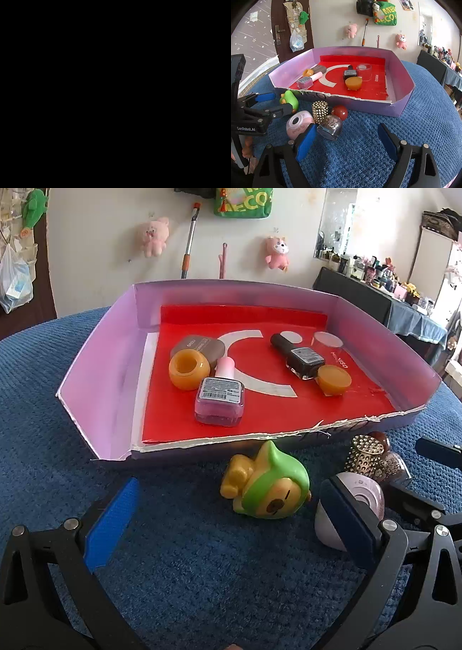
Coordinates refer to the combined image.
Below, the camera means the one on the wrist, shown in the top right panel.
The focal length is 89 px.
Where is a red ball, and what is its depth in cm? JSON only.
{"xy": [341, 112], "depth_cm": 12.9}
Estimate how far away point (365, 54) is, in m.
0.28
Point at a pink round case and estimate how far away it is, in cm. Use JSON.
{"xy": [299, 126], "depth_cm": 10.7}
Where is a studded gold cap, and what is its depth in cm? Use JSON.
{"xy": [320, 111], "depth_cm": 12.5}
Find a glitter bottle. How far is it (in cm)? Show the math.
Pixel: (332, 127)
Edges: (321, 121), (340, 132)
Apparent size = sqrt((340 - 321)**2 + (132 - 121)**2) = 22 px
True size ~ 2.9 cm
Depth = focal length * true size / apparent size = 89 * 2.9 / 22 = 11.7 cm
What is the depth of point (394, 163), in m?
0.08
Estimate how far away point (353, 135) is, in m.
0.12
